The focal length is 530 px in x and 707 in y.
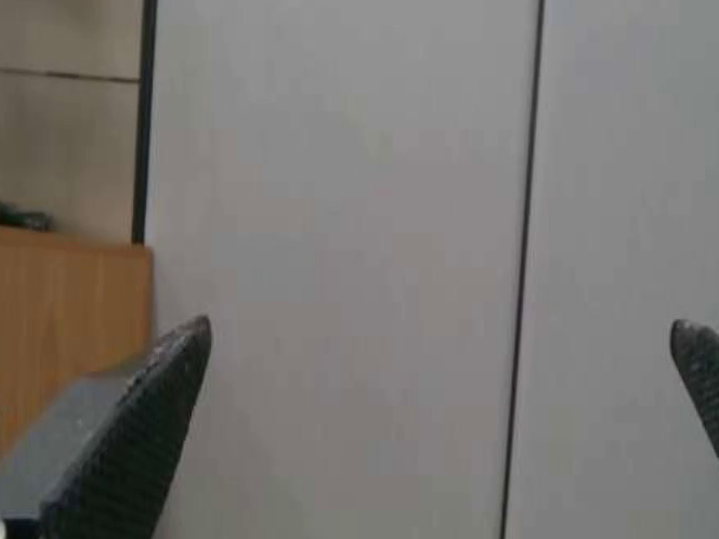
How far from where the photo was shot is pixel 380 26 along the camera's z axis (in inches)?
27.56

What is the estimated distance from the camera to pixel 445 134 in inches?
26.87

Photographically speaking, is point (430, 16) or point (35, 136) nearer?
point (430, 16)

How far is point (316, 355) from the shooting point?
2.412ft

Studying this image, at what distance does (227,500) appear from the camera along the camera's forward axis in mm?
777

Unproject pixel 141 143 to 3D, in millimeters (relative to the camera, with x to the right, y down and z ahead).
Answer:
(-315, -136, 788)

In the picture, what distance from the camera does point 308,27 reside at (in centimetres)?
72.4

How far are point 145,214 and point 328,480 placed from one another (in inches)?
15.49

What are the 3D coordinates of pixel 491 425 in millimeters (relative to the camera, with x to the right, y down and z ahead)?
(174, 155, 679)

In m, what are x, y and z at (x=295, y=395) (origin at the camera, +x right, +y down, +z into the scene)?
(-0.091, 0.134, 0.745)

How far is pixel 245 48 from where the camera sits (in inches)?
29.42

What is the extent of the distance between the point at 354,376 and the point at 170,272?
29.5 centimetres

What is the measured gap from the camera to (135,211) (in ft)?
2.602

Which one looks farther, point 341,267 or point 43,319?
point 341,267

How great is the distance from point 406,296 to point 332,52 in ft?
0.862

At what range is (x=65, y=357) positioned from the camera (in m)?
0.626

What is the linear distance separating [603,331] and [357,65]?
0.410 metres

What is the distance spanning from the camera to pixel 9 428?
1.822 ft

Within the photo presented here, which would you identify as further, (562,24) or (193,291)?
(193,291)

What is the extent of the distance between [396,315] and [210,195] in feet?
0.969

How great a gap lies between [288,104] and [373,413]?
1.110 feet
